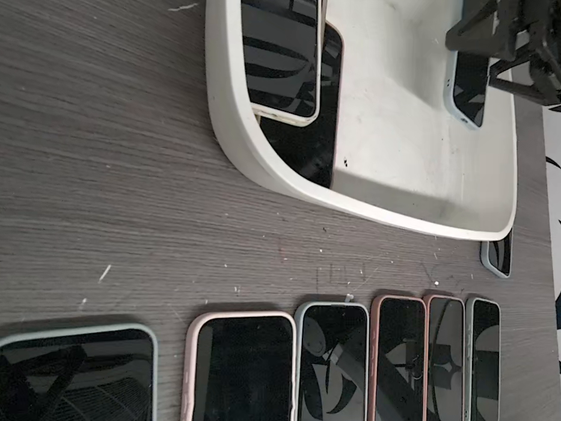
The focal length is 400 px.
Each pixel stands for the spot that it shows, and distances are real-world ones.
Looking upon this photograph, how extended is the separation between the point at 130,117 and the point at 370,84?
228 mm

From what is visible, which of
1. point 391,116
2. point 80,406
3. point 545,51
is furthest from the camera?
point 391,116

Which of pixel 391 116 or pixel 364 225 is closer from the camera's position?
pixel 364 225

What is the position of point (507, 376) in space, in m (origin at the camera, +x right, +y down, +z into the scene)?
(0.309, 0.216, 0.488)

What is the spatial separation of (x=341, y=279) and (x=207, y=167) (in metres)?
0.14

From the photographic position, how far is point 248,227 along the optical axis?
1.024ft

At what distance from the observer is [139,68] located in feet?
0.94

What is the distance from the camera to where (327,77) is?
366 mm

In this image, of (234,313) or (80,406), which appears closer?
(80,406)

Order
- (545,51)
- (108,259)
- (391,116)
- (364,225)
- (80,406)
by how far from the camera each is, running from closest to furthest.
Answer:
(80,406) < (108,259) < (545,51) < (364,225) < (391,116)

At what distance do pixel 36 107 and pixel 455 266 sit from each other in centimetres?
40.2

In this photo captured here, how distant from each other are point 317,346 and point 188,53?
0.722 ft

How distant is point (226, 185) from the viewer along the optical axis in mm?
309

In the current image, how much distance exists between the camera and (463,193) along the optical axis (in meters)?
0.45

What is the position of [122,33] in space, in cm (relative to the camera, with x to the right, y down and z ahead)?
(-8.9, -9.9, 28.6)

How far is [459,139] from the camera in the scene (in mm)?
467

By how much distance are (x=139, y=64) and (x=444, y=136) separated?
33.2cm

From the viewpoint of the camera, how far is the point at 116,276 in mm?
263

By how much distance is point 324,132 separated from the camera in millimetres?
356

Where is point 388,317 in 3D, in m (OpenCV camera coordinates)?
(0.103, 0.096, 0.369)

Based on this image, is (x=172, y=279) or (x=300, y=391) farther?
(x=300, y=391)

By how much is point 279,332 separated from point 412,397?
0.550 ft

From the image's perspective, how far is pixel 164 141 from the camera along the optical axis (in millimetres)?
289
